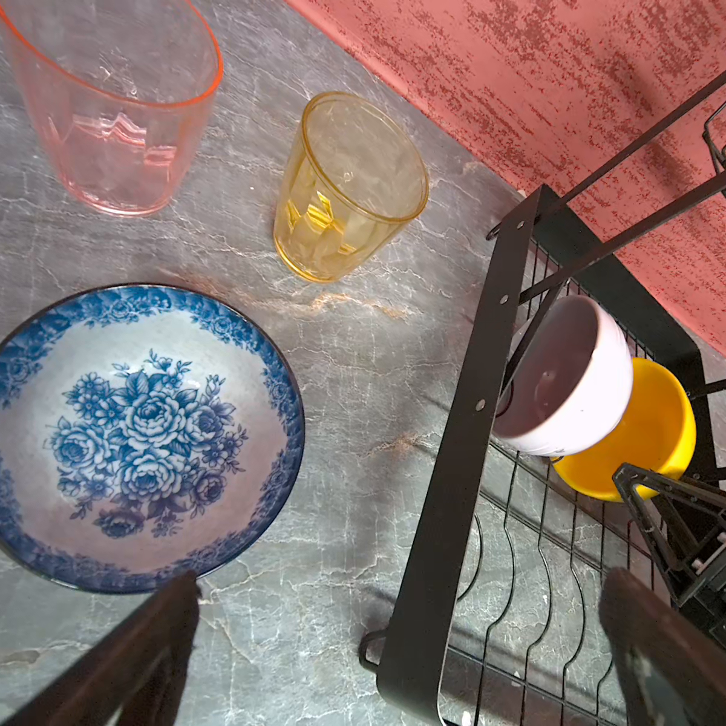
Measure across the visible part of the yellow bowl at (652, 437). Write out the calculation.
Real span ≈ 9.6 cm
Opposite edges: (597, 497), (681, 386)
Span in pixels = √((681 − 597)² + (497 − 386)²) = 139 px
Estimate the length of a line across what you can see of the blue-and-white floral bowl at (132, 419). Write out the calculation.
Real span ≈ 11.6 cm
Opposite edges: (131, 284), (131, 592)
Span in pixels = 592 − 284 = 308 px
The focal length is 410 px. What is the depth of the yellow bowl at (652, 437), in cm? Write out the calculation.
Depth = focal length × real span ÷ span in pixels = 410 × 9.6 ÷ 139 = 28.3 cm
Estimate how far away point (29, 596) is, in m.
0.17
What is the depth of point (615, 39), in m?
0.39
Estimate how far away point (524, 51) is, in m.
0.41
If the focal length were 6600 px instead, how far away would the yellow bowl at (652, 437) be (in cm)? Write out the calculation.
Depth = focal length × real span ÷ span in pixels = 6600 × 9.6 ÷ 139 = 455.8 cm
